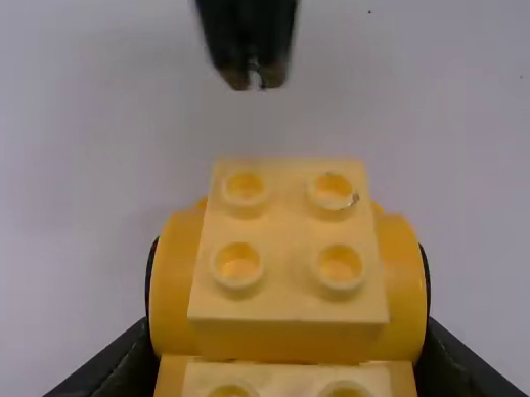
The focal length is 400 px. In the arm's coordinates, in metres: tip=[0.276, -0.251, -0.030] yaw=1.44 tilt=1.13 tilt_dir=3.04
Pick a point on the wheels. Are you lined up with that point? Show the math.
Wheels: pixel (178, 287)
Going straight down, the gripper lands at: (279, 342)
Error right in the picture ≈ -0.017 m
Error up in the picture ≈ 0.002 m
Picture right, in the arm's axes = (cos(yaw), sin(yaw)) = (cos(1.44), sin(1.44)) = (0.130, 0.991)
Picture up, in the arm's axes = (-sin(yaw), cos(yaw)) = (-0.991, 0.130)
Move = error right × picture right + error up × picture up = -0.017 × (0.130, 0.991) + 0.002 × (-0.991, 0.130) = (-0.004, -0.017) m
Goal = tip + move = (0.276, -0.251) + (-0.004, -0.017) = (0.272, -0.268) m
Length of the move = √((-0.004)² + (-0.017)²) = 0.017 m
Lined up (within 0.02 m)? 0.017 < 0.02, so yes
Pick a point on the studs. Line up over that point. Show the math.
Studs: pixel (239, 264)
Going straight down, the gripper lands at: (279, 342)
Error right in the picture ≈ -0.004 m
Error up in the picture ≈ 0.002 m
Picture right, in the arm's axes = (cos(yaw), sin(yaw)) = (cos(1.44), sin(1.44)) = (0.130, 0.991)
Picture up, in the arm's axes = (-sin(yaw), cos(yaw)) = (-0.991, 0.130)
Move = error right × picture right + error up × picture up = -0.004 × (0.130, 0.991) + 0.002 × (-0.991, 0.130) = (-0.003, -0.004) m
Goal = tip + move = (0.276, -0.251) + (-0.003, -0.004) = (0.273, -0.255) m
Length of the move = √((-0.003)² + (-0.004)²) = 0.005 m
Lined up before moving (within 0.02 m)? 0.005 < 0.02, so yes
